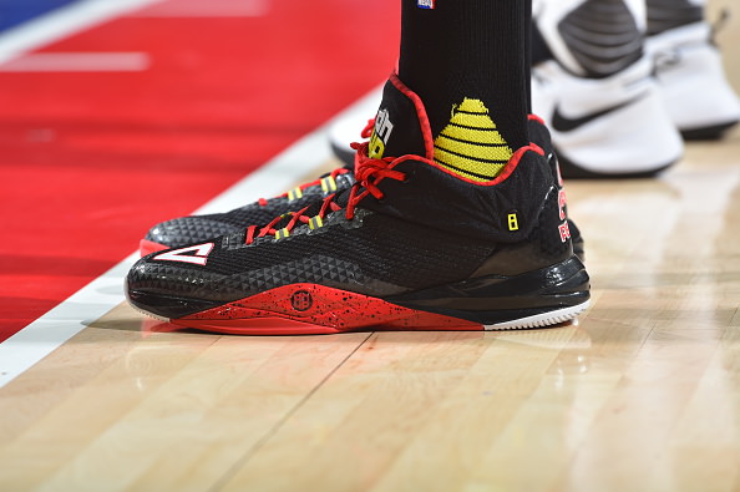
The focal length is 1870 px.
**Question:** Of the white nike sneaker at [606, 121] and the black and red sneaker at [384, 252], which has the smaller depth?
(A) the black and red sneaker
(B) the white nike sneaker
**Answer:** (A) the black and red sneaker

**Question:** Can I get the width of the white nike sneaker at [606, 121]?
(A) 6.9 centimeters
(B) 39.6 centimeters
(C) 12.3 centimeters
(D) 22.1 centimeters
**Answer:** (C) 12.3 centimeters

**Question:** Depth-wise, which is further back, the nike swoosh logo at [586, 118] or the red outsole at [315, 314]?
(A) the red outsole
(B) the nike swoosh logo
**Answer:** (B) the nike swoosh logo

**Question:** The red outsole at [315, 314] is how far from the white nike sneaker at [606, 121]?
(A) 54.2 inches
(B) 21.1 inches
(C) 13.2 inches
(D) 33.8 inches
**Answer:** (B) 21.1 inches

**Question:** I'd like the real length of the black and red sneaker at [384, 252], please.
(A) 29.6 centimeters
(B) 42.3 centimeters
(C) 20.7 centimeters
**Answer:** (A) 29.6 centimeters

